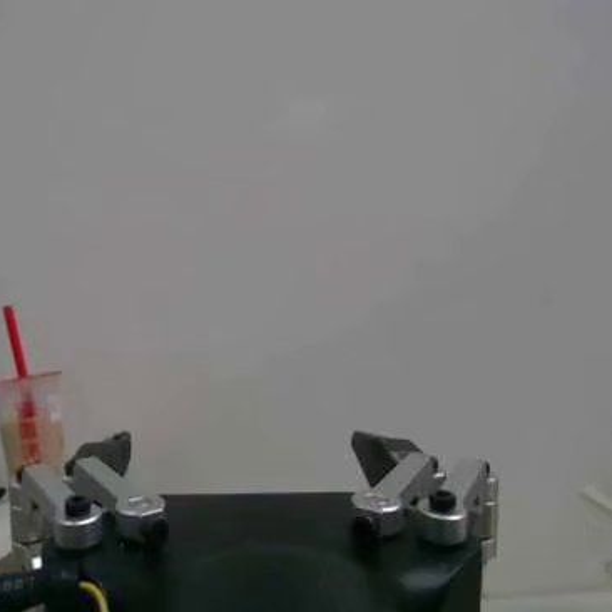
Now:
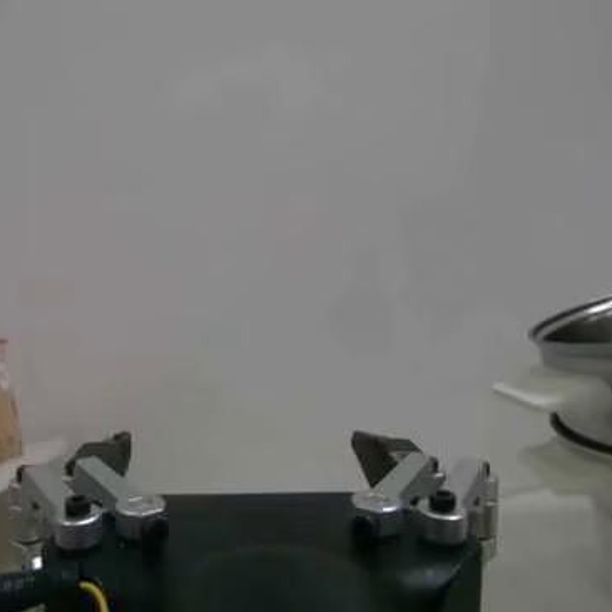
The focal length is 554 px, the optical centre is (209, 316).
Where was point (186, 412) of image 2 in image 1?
[232, 460]
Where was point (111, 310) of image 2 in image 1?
[165, 348]
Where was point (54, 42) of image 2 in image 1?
[134, 80]
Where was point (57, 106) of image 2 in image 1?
[131, 141]
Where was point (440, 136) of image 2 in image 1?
[523, 202]
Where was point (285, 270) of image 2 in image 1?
[347, 325]
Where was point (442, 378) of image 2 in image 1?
[506, 455]
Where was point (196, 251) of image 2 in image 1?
[257, 298]
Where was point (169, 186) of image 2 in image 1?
[236, 230]
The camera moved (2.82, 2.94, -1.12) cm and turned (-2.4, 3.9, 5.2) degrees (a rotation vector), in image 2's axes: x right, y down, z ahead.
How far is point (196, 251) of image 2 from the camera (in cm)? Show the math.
In image 1: (257, 298)
Lens distortion: small
Corrected for the turn = (257, 298) rotated by (2.4, -3.9, -5.2) degrees = (216, 272)
Parallax in y = 272 - 251 = 21 px
Pixels from centre = 272 - 316 = -44 px
Depth = (focal length × move down - pixels from centre × move ahead) / parallax = (554 × 2.94 - (-44) × (-1.12)) / 21 = (1628.76 - 49.28) / 21 = 1579.48 / 21 = 75.2 cm
